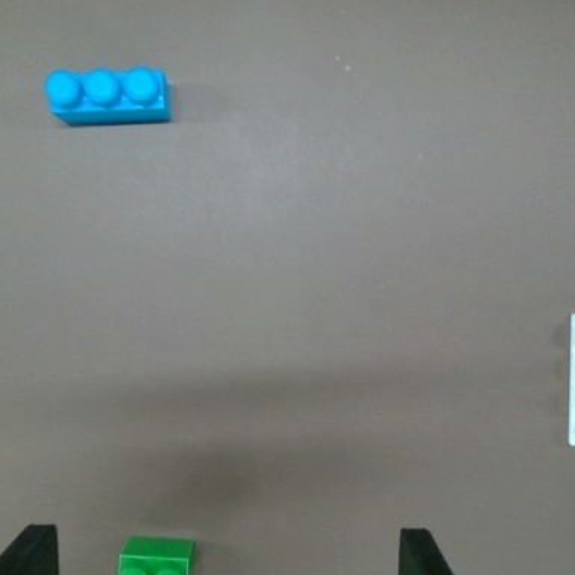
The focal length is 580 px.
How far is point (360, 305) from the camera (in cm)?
53.5
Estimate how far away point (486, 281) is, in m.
0.54
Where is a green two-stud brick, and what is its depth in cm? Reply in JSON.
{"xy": [154, 566], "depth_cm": 51.6}
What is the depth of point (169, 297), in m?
0.53
